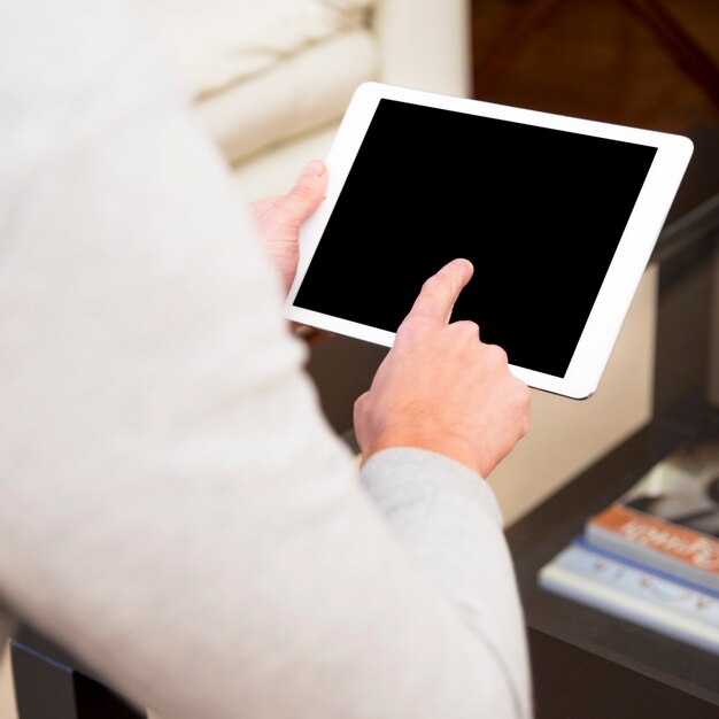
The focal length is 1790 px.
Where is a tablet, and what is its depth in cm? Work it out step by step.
Pixel: (492, 217)
Edge pixels: (312, 217), (657, 234)
Span in pixels = √((657 − 312)² + (234 − 217)²) = 345 px
True span ≈ 24.0 cm
Depth = focal length × true span ÷ span in pixels = 1790 × 24.0 ÷ 345 = 124.5 cm
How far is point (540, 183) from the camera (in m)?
1.258
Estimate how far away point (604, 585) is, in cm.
148.4
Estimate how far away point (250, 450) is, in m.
0.812
